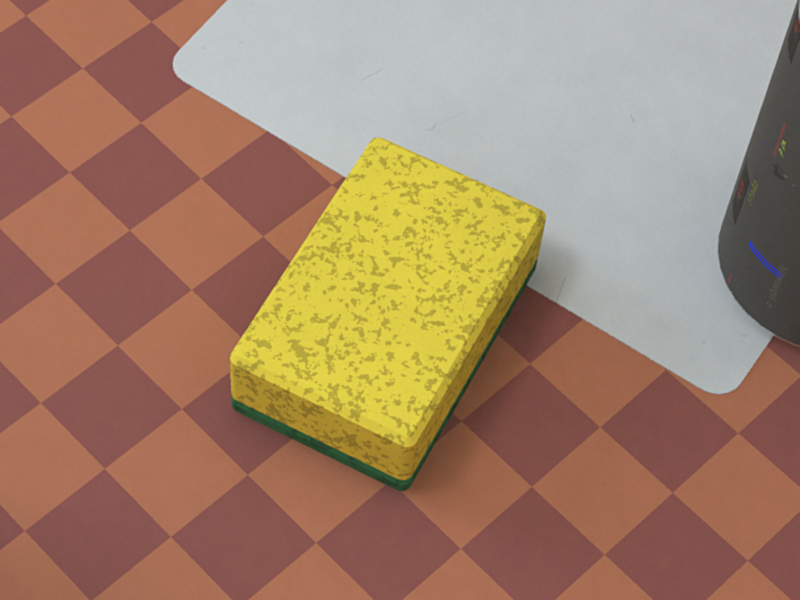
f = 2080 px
From the viewpoint of this photo, pixel (550,114) is 66.0 centimeters away.
From the viewpoint of this photo, the sponge seen at (386,312) is 58.3 centimeters away.
From the viewpoint of this photo, pixel (62,365) is 60.4 centimeters away.
From the viewpoint of this photo, pixel (294,301) is 58.4 centimeters away.
From the viewpoint of this photo, pixel (325,368) is 57.3 centimeters away.
From the viewpoint of this photo, pixel (607,432) is 60.2 centimeters away.
The 3D distance between pixel (36,125) and the sponge seen at (386,312) comes to 14.0 centimeters.
